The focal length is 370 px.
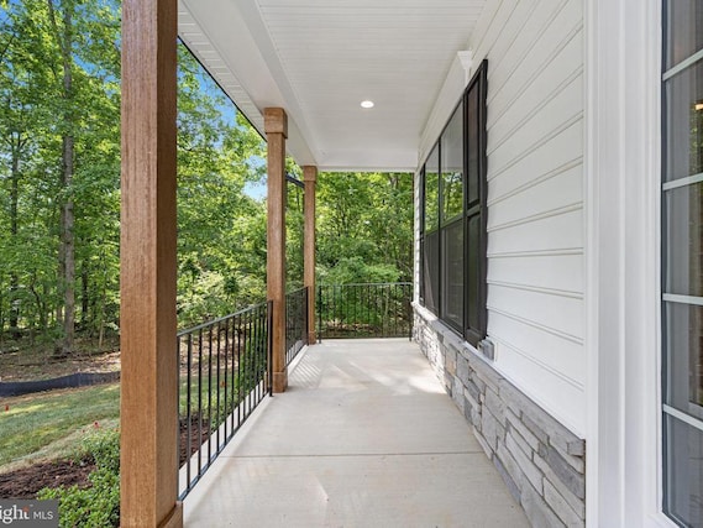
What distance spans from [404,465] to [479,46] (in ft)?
9.25

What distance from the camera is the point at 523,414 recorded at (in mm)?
1740

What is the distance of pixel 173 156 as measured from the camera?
1.57 meters

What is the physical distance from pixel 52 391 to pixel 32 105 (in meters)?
4.21

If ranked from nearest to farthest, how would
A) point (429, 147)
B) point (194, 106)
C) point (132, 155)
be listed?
point (132, 155), point (429, 147), point (194, 106)

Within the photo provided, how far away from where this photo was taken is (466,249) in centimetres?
283

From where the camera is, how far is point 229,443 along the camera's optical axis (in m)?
2.54

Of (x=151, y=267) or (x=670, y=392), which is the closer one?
(x=670, y=392)

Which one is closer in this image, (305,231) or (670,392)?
(670,392)

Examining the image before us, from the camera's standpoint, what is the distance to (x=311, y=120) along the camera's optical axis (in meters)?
4.50

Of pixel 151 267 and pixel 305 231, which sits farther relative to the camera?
pixel 305 231

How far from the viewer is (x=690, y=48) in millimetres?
969

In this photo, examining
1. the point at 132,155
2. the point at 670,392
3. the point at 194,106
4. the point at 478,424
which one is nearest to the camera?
the point at 670,392

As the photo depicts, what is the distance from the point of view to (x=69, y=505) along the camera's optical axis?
240 cm

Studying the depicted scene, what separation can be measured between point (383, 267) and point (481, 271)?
19.5 ft

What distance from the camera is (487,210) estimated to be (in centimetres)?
238

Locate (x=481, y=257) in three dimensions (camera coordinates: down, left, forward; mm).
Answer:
(-43, -889, 2466)

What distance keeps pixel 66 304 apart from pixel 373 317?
5460 mm

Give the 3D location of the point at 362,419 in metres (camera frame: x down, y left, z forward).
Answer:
(1.21, -0.09, 2.86)

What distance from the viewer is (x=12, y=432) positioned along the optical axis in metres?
4.07

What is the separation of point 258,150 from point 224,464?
27.1ft

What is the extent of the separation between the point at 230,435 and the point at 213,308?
211 inches

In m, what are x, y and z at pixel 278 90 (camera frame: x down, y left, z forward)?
(-1.50, 0.63, 3.22)
